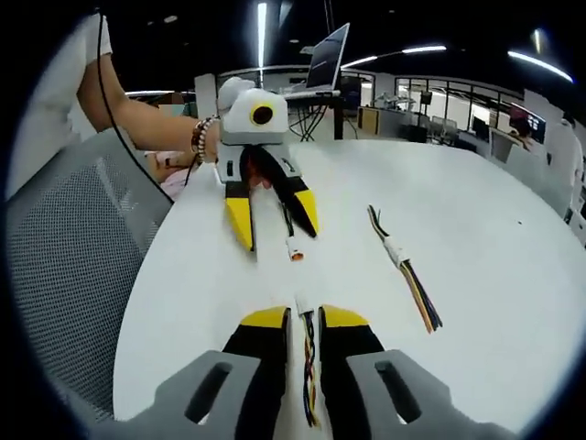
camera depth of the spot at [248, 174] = 237 millimetres.
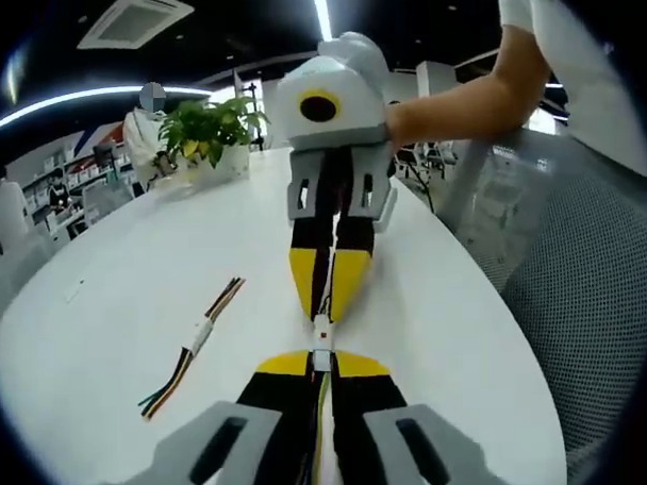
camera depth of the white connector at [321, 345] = 127 millimetres.
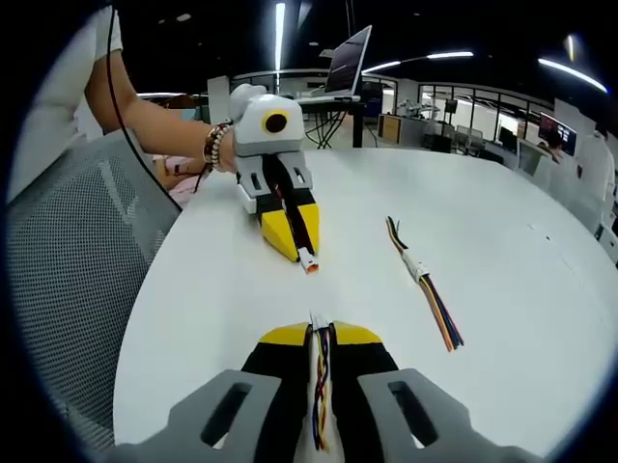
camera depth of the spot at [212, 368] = 97 millimetres.
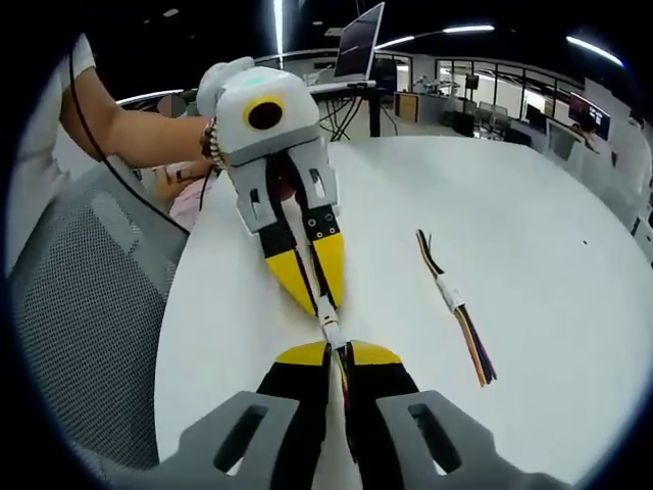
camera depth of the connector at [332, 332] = 134 millimetres.
